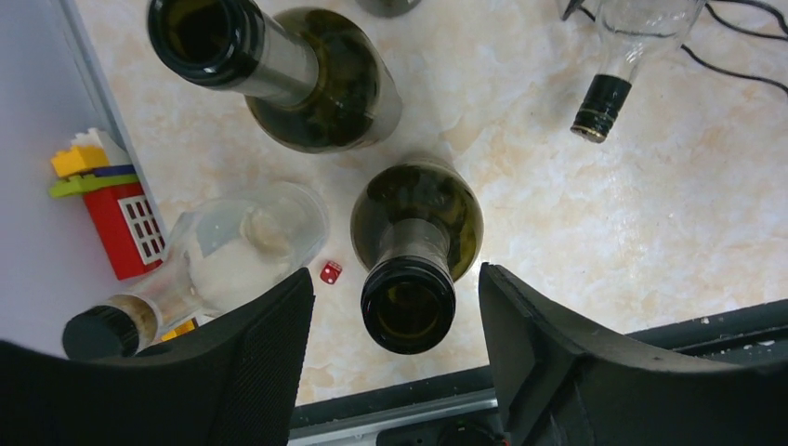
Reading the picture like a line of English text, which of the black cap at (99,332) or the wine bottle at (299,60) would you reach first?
the black cap
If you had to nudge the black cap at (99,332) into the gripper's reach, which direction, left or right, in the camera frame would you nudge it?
right
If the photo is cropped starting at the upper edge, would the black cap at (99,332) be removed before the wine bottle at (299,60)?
no
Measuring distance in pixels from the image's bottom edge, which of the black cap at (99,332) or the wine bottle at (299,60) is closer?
the black cap
